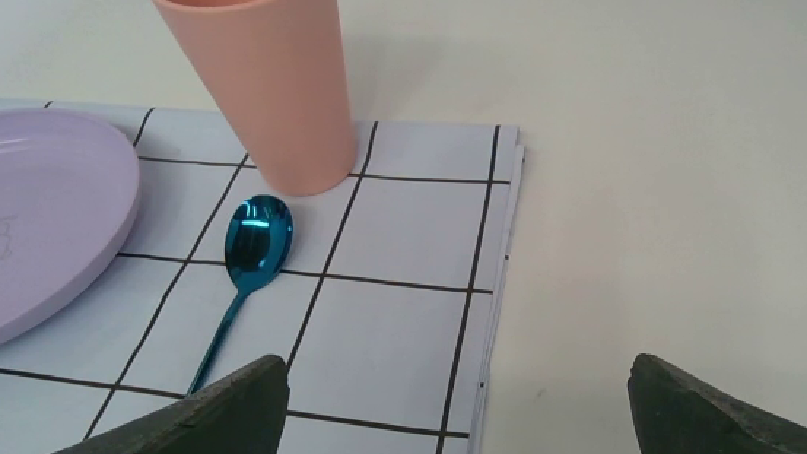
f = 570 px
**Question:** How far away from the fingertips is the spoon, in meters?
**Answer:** 0.197

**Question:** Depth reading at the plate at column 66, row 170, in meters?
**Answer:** 0.372

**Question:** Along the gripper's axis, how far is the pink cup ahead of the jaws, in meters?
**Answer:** 0.173

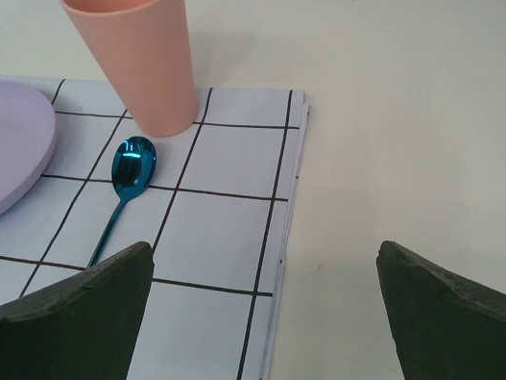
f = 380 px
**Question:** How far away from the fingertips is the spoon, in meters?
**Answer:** 0.199

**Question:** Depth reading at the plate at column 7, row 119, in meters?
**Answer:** 0.371

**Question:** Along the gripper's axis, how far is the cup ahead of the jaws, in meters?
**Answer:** 0.173

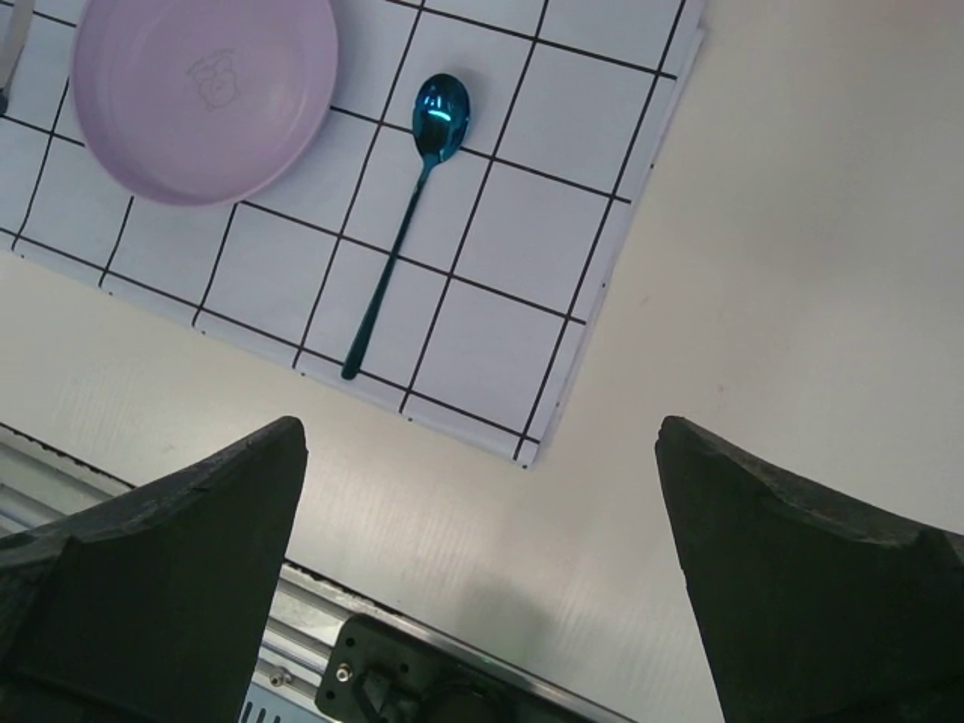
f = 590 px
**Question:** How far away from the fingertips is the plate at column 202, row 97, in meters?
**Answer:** 0.394

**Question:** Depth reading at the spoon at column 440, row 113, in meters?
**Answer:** 0.366

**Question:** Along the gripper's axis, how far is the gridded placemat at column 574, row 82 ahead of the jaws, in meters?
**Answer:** 0.298

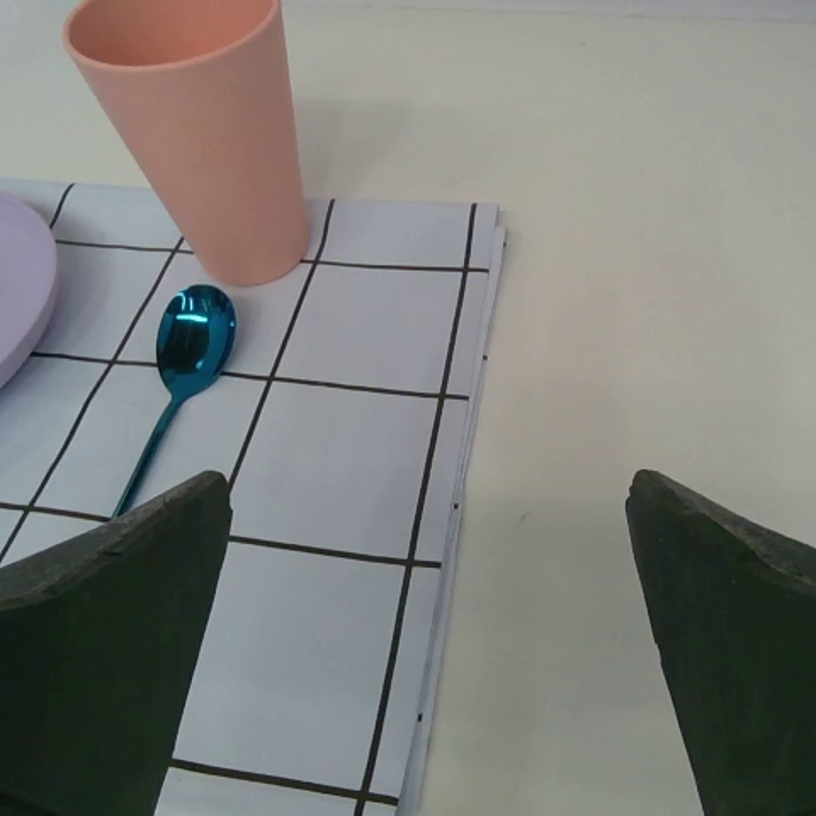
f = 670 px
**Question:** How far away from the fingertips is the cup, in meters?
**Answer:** 0.196

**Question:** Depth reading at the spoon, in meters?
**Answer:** 0.306

